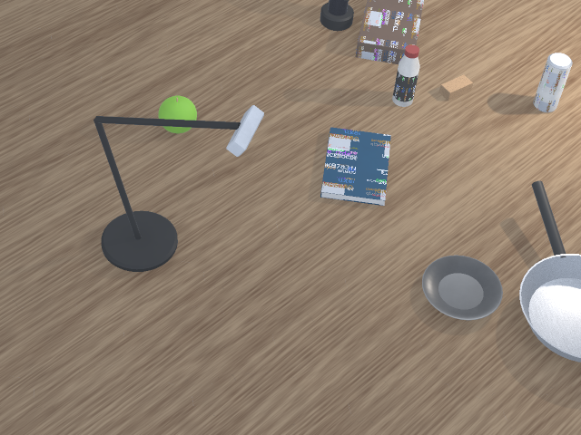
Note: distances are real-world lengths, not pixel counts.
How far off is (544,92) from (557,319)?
1.893 ft

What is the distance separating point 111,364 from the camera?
67.38 inches

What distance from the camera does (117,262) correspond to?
72.36 inches

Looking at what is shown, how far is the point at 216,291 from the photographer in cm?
182.8

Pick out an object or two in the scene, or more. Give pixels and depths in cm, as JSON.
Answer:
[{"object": "box", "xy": [388, 29], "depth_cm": 229.2}, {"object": "can", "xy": [552, 82], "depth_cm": 213.5}]

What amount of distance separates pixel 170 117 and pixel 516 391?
88.2 centimetres

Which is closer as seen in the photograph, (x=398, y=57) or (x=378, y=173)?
(x=378, y=173)

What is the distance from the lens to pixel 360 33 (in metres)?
2.275

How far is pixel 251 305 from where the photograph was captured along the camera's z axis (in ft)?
5.941

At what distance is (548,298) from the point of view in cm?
185.8

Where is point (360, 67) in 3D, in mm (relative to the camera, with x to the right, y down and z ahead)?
(162, -345, 2268)

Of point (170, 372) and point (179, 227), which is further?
point (179, 227)

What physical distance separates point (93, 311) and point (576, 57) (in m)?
1.296

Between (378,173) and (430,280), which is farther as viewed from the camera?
(378,173)

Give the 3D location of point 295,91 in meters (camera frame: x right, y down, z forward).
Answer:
(0.011, -0.283, 2.202)

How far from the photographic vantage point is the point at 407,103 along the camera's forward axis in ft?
7.166

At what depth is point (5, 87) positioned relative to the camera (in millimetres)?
2154

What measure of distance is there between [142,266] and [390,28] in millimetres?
867
